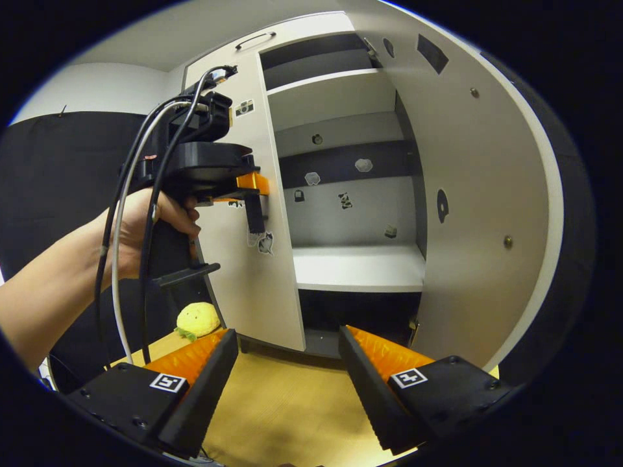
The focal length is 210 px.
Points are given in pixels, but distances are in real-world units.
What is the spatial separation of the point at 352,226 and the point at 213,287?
1.441 feet

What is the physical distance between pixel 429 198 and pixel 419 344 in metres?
0.255

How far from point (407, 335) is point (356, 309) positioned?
0.193 meters

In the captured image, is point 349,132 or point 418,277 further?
point 349,132

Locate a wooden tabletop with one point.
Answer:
(283, 408)

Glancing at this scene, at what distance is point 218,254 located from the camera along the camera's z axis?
42.3 centimetres

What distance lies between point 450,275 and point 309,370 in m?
0.500

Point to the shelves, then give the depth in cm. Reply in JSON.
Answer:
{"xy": [358, 268], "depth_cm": 44.3}

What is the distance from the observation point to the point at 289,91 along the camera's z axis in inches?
13.85

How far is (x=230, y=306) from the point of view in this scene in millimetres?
461

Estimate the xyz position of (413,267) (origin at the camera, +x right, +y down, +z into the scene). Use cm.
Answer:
(21.7, 7.9, 39.8)

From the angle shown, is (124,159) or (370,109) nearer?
(370,109)

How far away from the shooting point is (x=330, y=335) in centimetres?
47.5

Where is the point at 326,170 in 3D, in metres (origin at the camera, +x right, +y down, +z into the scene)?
(0.048, -0.215, 0.600)

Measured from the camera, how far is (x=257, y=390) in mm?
387

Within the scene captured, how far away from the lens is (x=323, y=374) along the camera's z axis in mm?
446

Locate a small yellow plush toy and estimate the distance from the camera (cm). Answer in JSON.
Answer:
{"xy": [196, 319], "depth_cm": 62.3}

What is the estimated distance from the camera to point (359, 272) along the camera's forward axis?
16.67 inches

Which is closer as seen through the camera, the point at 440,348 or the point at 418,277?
the point at 440,348

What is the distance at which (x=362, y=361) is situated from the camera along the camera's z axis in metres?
0.094
